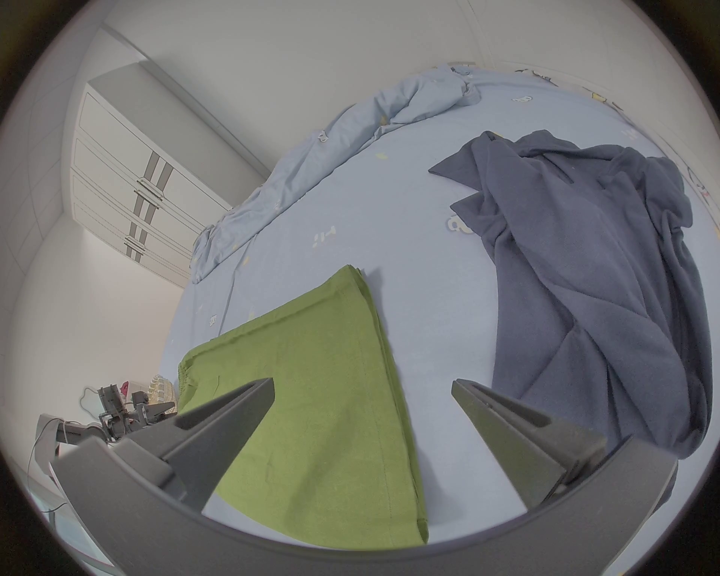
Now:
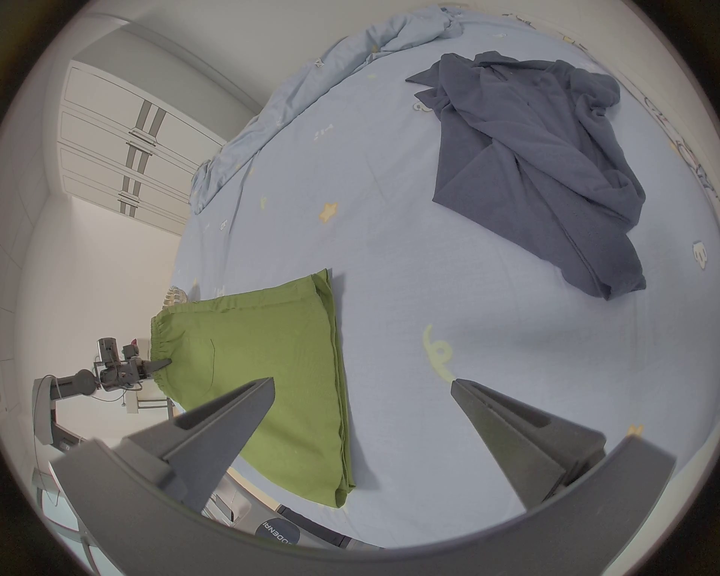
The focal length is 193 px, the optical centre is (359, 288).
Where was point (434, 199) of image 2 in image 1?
hidden
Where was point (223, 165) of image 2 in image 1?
[221, 241]
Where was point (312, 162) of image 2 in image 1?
[307, 286]
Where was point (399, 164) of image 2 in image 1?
[432, 342]
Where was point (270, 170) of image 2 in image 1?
[262, 273]
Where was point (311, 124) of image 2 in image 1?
[310, 218]
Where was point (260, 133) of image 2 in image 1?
[258, 213]
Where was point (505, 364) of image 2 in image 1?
out of view
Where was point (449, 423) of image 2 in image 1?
out of view
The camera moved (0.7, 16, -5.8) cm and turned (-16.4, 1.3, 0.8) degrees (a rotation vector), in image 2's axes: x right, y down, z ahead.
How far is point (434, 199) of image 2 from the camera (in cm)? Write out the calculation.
Match in image 1: hidden, so can't triangulate
Depth ≈ 18.6 cm
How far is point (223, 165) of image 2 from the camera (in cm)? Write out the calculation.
Match in image 1: (221, 241)
Lens distortion: too large to triangulate
Depth ≈ 63.9 cm
